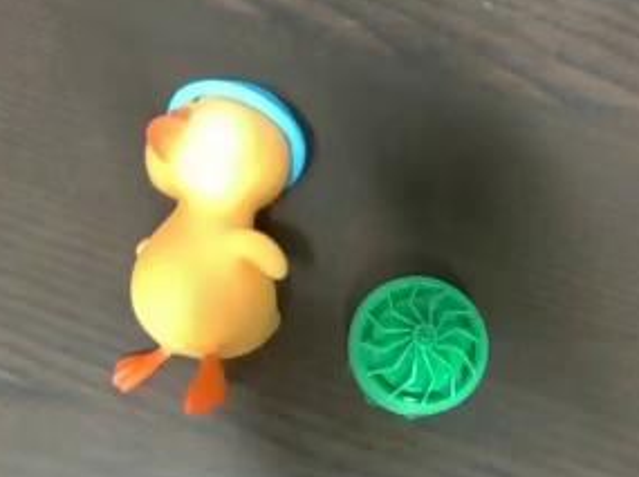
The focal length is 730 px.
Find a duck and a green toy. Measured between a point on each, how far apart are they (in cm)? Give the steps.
Duck: at (225, 144), depth ≈ 25.5 cm
Green toy: at (420, 330), depth ≈ 26.5 cm
Offset in the image plane ≈ 9.5 cm
Depth offset = 26.5 - 25.5 = 1.0 cm
Straight-line distance = sqrt(offset in the image plane^2 + depth offset^2) = sqrt(9.5^2 + 1.0^2) = 9.6 cm
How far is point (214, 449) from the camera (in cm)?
27.6
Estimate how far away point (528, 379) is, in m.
0.295
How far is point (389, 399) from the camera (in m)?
0.263
